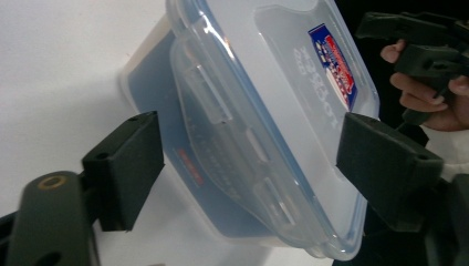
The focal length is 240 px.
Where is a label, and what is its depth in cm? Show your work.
Position in the image: (330, 53)
Edge pixels: (317, 26), (352, 104)
Span in the image = √((352 − 317)² + (104 − 26)²) = 85 px
Physical span ≈ 5.1 cm
Distance = focal length × physical span ÷ span in the image = 240 × 5.1 ÷ 85 = 14.4 cm
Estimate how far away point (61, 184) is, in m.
0.06
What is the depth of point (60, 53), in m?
0.10
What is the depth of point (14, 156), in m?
0.08
